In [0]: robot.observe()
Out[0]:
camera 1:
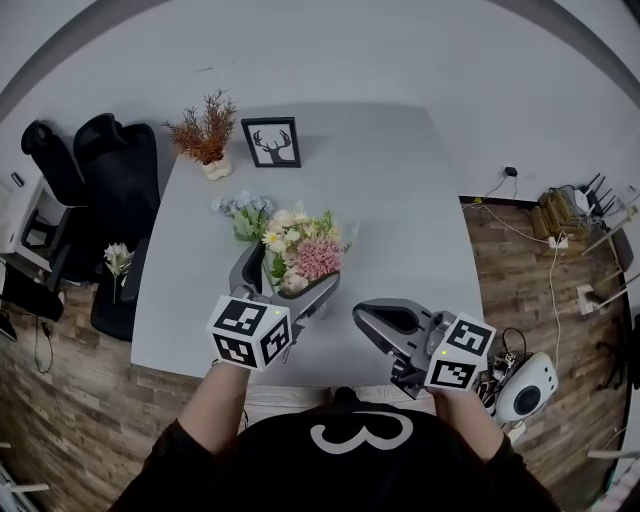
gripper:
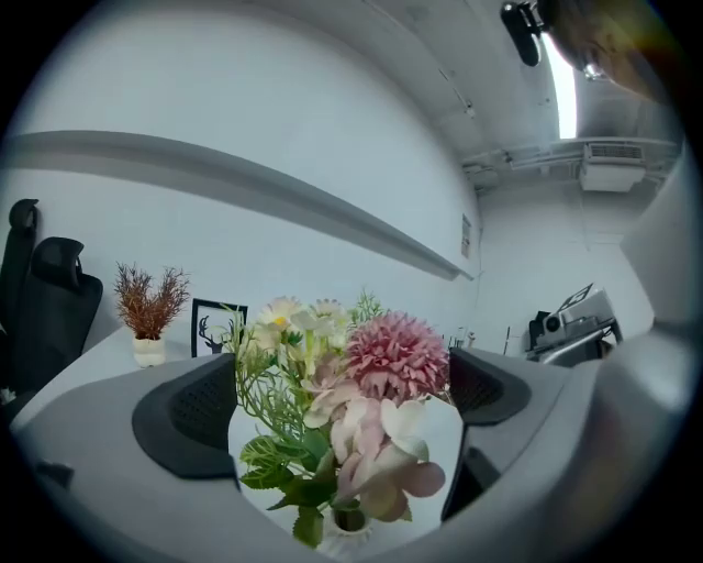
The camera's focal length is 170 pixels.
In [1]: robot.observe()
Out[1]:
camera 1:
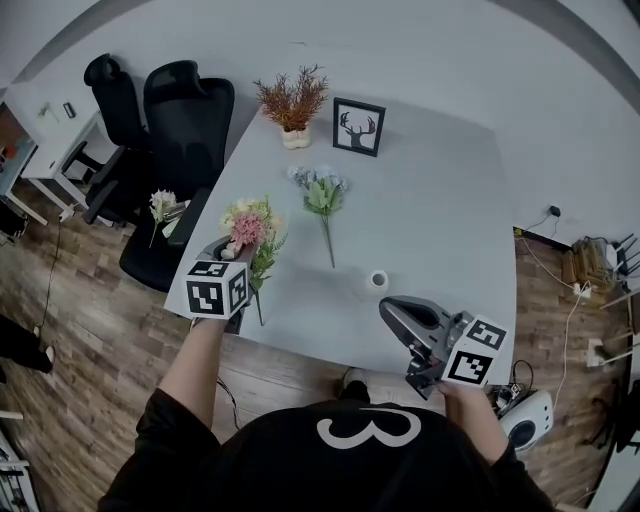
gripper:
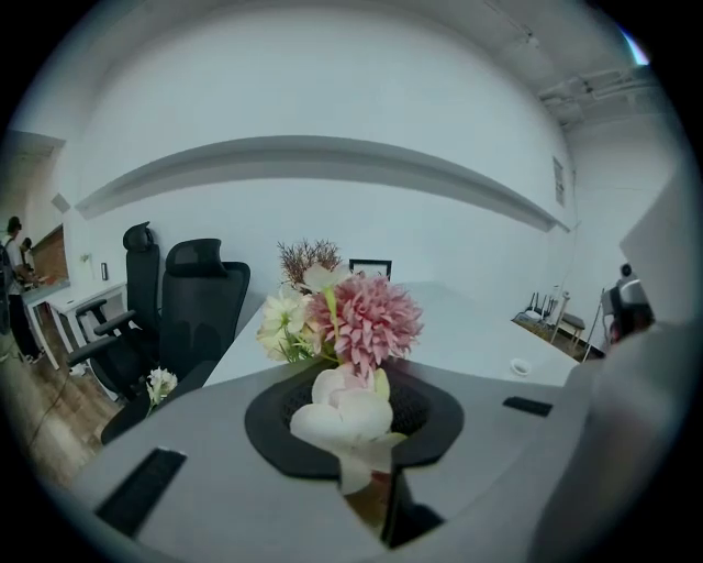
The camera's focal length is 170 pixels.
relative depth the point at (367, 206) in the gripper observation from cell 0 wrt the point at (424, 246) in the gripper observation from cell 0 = -0.40 m.
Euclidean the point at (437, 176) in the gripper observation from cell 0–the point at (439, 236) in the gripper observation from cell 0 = 0.63 m.
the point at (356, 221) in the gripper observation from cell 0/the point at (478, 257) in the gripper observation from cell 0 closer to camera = The point at (356, 221) in the gripper observation from cell 0.
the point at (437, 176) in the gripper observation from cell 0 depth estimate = 1.39 m.
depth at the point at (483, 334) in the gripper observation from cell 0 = 1.99 m.
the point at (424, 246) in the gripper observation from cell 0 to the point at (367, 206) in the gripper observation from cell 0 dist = 0.67 m.
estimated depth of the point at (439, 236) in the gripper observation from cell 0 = 1.41 m.
